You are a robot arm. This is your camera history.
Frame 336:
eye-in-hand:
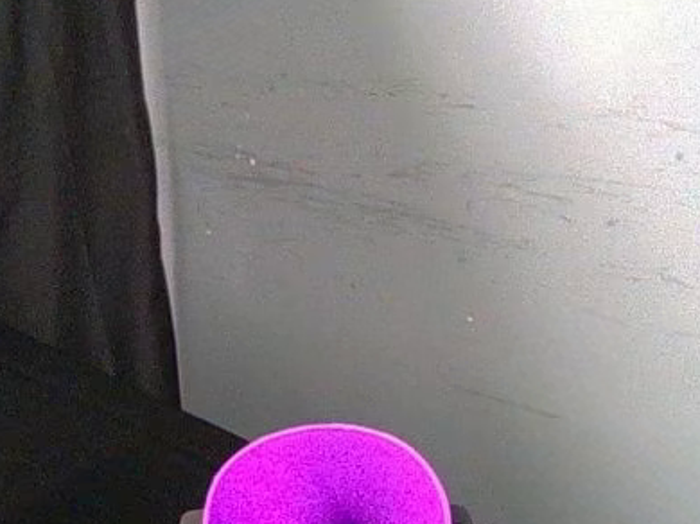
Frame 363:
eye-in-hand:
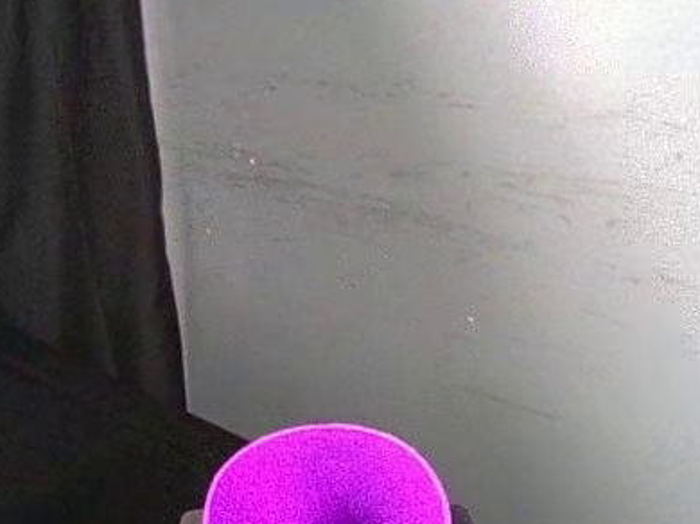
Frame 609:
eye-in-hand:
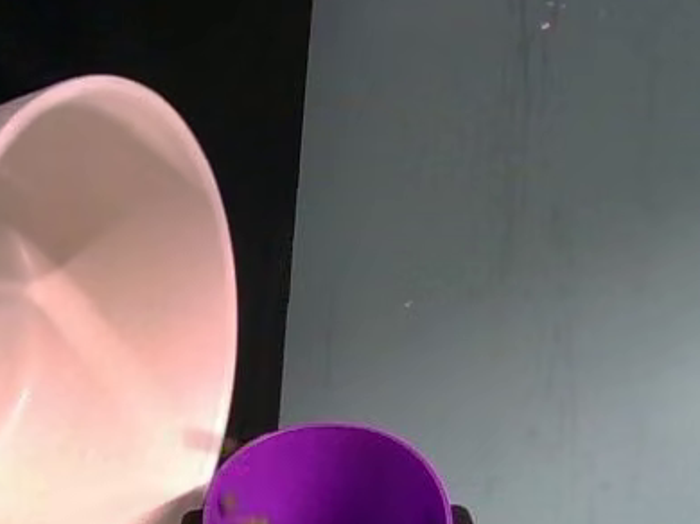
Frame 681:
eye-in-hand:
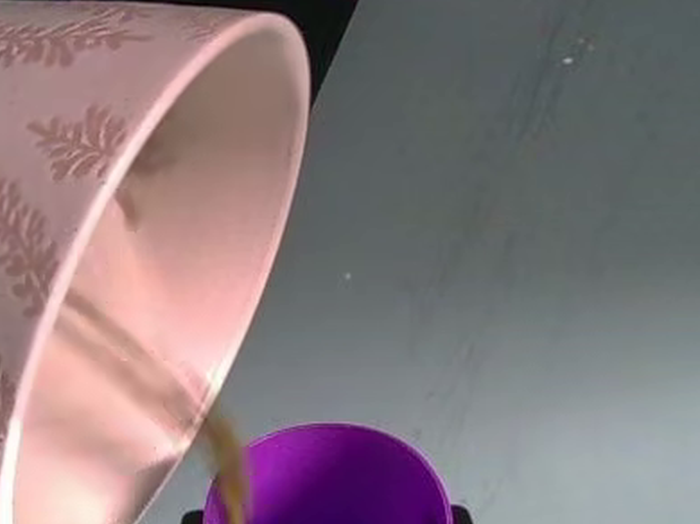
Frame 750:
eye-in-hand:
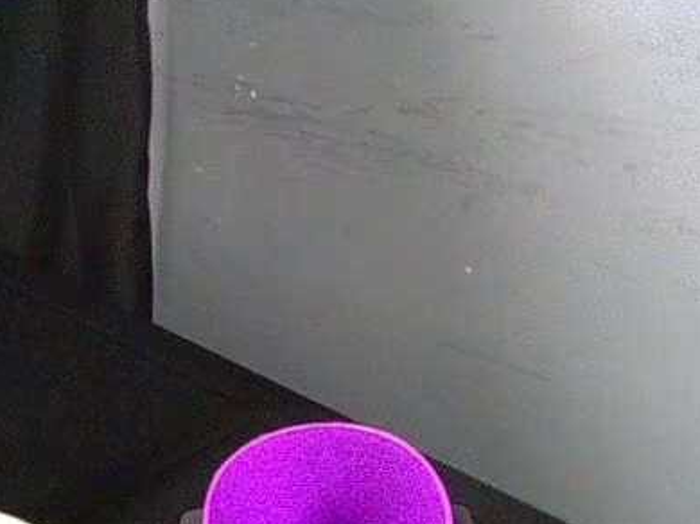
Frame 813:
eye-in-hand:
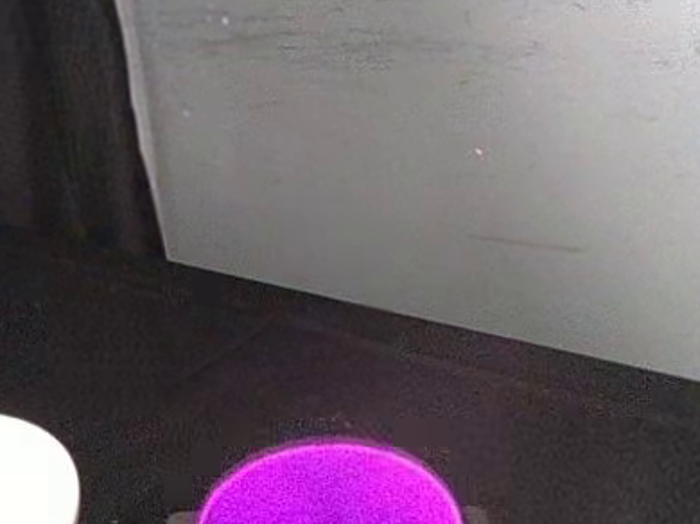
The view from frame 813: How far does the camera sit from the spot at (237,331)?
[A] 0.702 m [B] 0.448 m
B
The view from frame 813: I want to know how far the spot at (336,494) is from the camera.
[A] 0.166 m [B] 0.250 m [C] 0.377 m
A
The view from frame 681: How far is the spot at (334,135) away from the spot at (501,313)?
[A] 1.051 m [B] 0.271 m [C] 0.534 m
B
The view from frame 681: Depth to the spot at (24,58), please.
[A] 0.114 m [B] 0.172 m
A
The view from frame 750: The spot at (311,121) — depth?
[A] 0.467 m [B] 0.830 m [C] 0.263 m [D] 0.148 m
B
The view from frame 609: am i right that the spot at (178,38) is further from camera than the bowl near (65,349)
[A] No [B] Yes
B
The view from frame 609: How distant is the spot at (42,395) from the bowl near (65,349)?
0.017 m
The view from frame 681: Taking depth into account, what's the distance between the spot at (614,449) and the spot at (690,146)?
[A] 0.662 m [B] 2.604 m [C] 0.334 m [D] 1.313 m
C
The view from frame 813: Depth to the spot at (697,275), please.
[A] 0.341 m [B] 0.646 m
B
